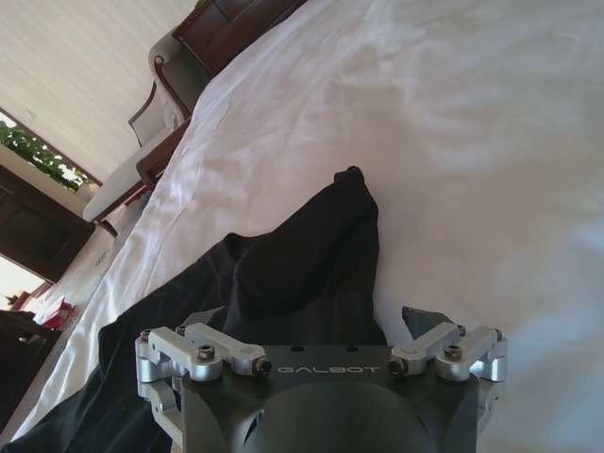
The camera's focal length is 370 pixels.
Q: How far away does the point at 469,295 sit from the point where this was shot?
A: 21.7 centimeters.
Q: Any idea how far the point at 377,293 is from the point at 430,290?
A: 3.9 centimeters.
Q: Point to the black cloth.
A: 311,256
